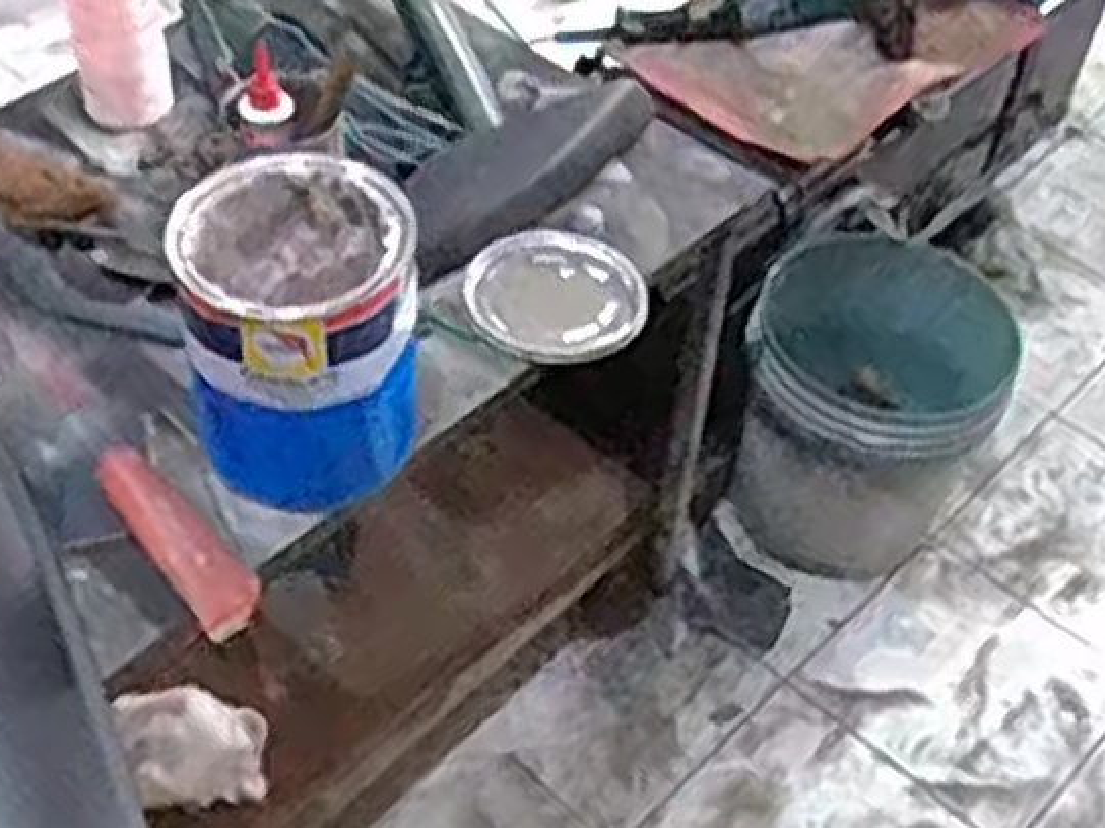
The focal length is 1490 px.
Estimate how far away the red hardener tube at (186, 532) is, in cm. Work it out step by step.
Edges: (111, 444), (246, 626)
Physical span ≈ 16.1 cm
Apparent span = √((246 - 111)² + (626 - 444)²) = 227 px
Distance = focal length × physical span / apparent span = 1490 × 16.1 / 227 = 105.7 cm
